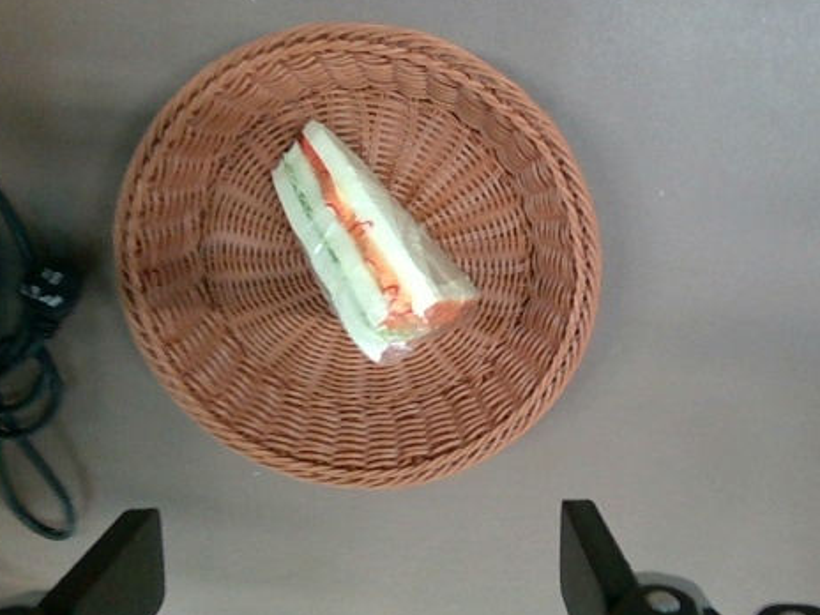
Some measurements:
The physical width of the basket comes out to 28.6 cm.
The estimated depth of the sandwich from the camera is 37.2 cm.
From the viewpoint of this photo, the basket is 42.9 cm away.
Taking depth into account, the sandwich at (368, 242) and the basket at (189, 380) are 15.8 cm apart.
